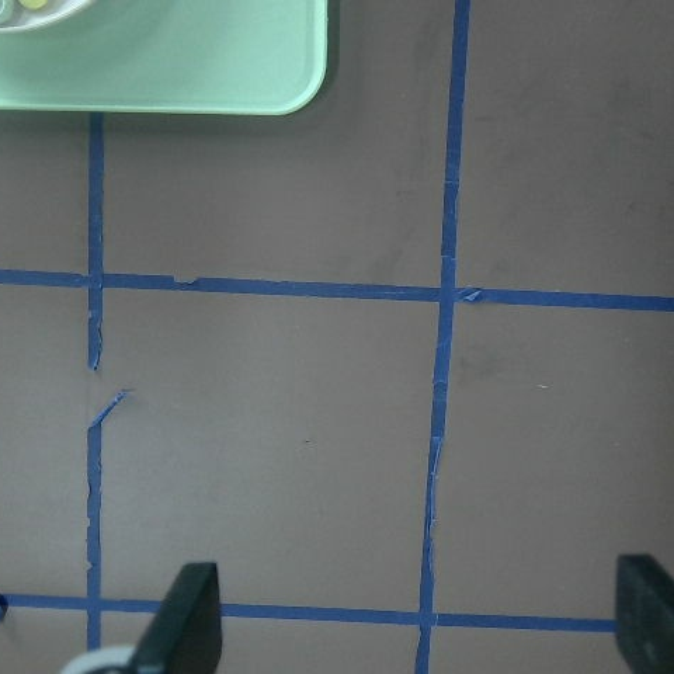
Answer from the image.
Measure the gap from the fingertips to the mint-green rectangular tray at (x=223, y=56). [mm] A rough figure will do. Don't use digits. -> Three hundred eighty-one millimetres
